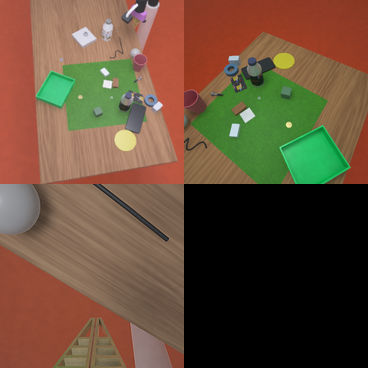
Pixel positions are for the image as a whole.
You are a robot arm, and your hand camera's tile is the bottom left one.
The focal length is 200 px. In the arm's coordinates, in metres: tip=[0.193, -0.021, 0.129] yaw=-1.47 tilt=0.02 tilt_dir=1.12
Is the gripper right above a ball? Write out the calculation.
Ball: pixel (6, 206)
Going straight down, the gripper lands at: (105, 263)
Offset right in the image ≈ -0.075 m
Offset up in the image ≈ 0.066 m
Image right, in the arm's axes = (cos(yaw), sin(yaw)) = (cos(-1.47), sin(-1.47)) = (0.101, -0.995)
Image up, in the arm's axes = (-sin(yaw), cos(yaw)) = (0.995, 0.101)
Move = offset right · image right + offset up · image up = -0.075 · (0.101, -0.995) + 0.066 · (0.995, 0.101) = (0.058, 0.081) m
Goal = tip + move = (0.193, -0.021) + (0.058, 0.081) = (0.251, 0.060) m
Distance to move = √(0.058² + 0.081²) = 0.100 m
Lined up (within 0.02 m)? 0.100 ≥ 0.02, so no
